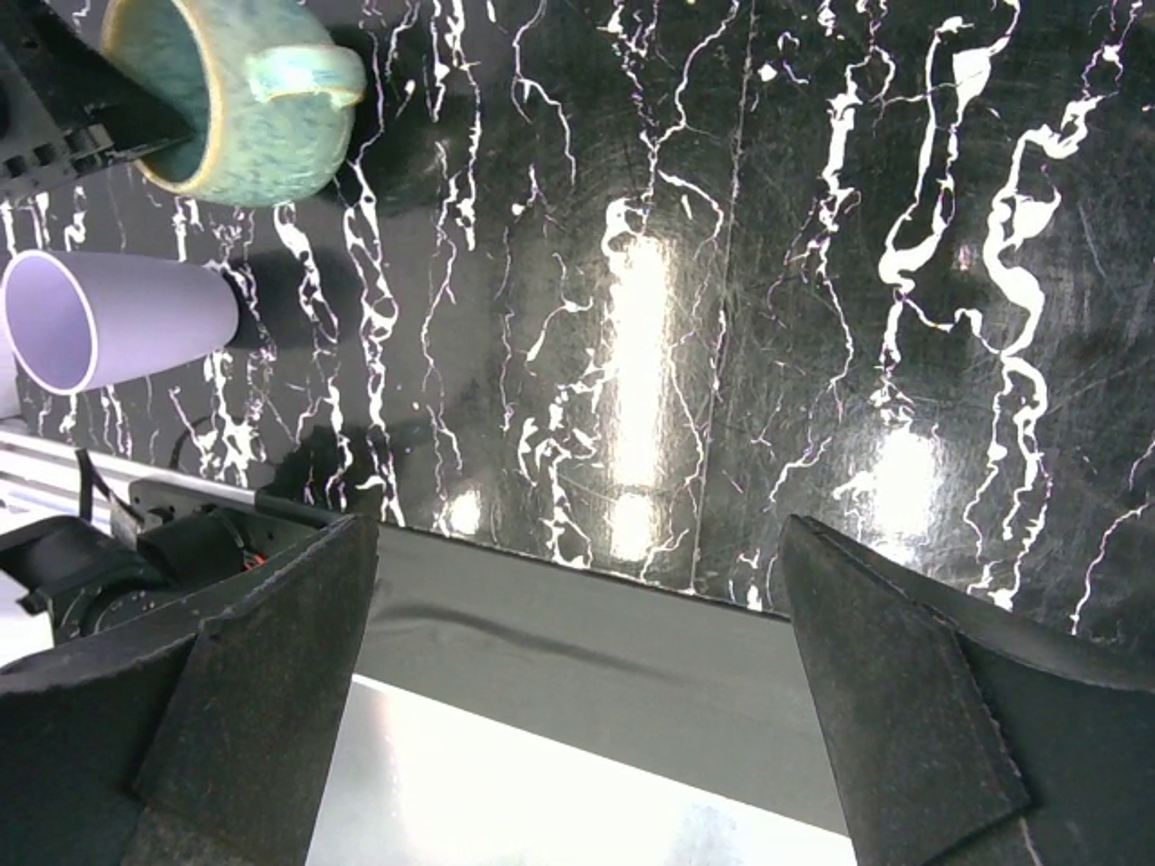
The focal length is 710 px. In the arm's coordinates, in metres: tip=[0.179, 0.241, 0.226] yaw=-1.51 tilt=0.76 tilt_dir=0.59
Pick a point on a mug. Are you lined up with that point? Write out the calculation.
Mug: pixel (266, 91)
Where the gripper would land if lowered straight down: (775, 386)
Gap right in the image: about -0.219 m
Gap up in the image: about 0.137 m
Image right, in the arm's axes = (cos(yaw), sin(yaw)) = (cos(-1.51), sin(-1.51)) = (0.061, -0.998)
Image up, in the arm's axes = (-sin(yaw), cos(yaw)) = (0.998, 0.061)
Move = gap right * image right + gap up * image up = -0.219 * (0.061, -0.998) + 0.137 * (0.998, 0.061) = (0.123, 0.227) m
Goal = tip + move = (0.179, 0.241) + (0.123, 0.227) = (0.302, 0.468) m
Distance to move = sqrt(0.123^2 + 0.227^2) = 0.258 m
Lined up (within 0.02 m)? 0.258 >= 0.02, so no
